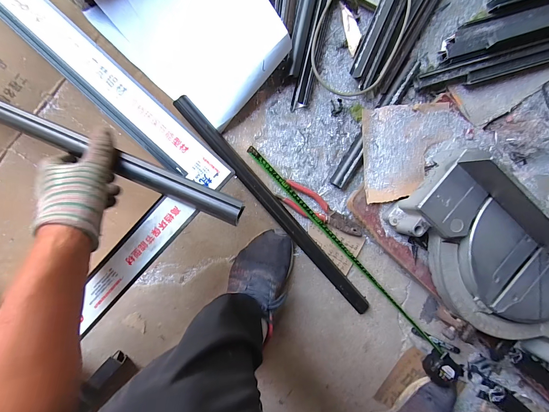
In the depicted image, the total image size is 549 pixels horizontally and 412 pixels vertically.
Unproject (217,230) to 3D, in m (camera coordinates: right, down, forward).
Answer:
(-0.118, 0.051, 0.548)

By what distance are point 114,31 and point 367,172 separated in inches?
20.83

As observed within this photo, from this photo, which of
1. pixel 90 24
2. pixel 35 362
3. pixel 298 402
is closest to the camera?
pixel 35 362

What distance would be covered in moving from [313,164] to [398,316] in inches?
15.72

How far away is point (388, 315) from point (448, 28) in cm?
63.0

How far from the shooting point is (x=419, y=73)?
1.762ft

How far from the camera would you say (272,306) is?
0.472m

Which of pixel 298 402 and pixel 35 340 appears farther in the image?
pixel 298 402

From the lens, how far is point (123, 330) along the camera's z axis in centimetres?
54.9

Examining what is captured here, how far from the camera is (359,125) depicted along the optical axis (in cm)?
54.5

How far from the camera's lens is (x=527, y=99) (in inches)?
21.95

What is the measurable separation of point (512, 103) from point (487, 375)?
62.5cm

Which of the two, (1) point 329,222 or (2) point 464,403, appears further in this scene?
(2) point 464,403

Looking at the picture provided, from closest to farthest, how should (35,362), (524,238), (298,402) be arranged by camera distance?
(35,362)
(524,238)
(298,402)

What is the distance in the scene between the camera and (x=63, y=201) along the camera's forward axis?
0.919 feet

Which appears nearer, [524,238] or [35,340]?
[35,340]

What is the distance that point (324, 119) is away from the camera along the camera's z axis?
54.3 centimetres

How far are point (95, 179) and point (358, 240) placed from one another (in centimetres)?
47.8

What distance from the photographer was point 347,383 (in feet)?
1.996

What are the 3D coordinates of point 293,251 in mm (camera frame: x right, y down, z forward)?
(41, 96, 555)

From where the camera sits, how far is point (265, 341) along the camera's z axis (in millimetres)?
463

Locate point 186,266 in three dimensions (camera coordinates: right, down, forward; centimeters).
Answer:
(-18.3, 12.5, 55.0)

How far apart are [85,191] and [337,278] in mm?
464
